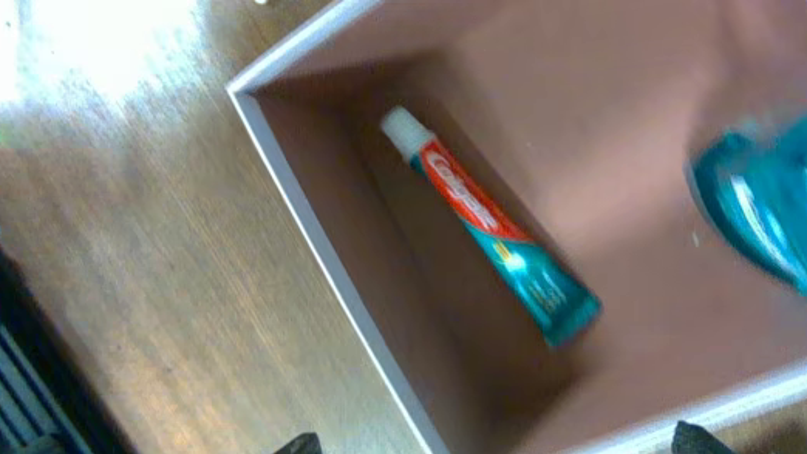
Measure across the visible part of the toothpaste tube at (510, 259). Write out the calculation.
Physical size ≈ 14.8 cm
Edges: (383, 131), (580, 330)
Size in pixels = √((580 - 383)² + (330 - 131)²) = 280 px
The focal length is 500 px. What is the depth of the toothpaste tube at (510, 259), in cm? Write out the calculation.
Distance from the camera = focal length × physical size / size in pixels = 500 × 14.8 / 280 = 26.4 cm
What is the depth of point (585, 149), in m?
0.258
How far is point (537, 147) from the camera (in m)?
0.262
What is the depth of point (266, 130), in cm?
20.1
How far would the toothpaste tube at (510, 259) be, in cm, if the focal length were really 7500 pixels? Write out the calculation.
Distance from the camera = focal length × physical size / size in pixels = 7500 × 14.8 / 280 = 396.4 cm
